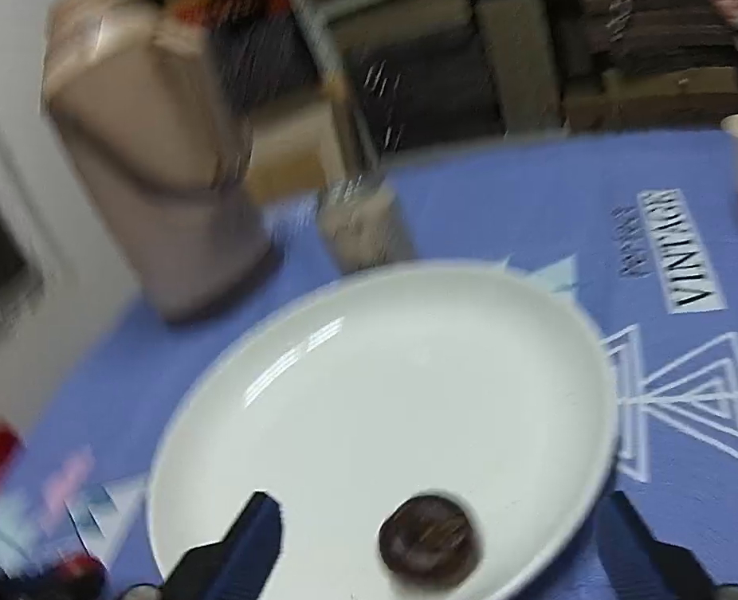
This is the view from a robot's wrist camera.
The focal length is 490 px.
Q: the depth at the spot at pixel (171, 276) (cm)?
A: 46.2 cm, roughly.
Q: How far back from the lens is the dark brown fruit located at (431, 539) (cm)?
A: The dark brown fruit located at (431, 539) sits about 16.5 cm away.
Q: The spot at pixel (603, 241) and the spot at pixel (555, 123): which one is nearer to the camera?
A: That would be the spot at pixel (603, 241).
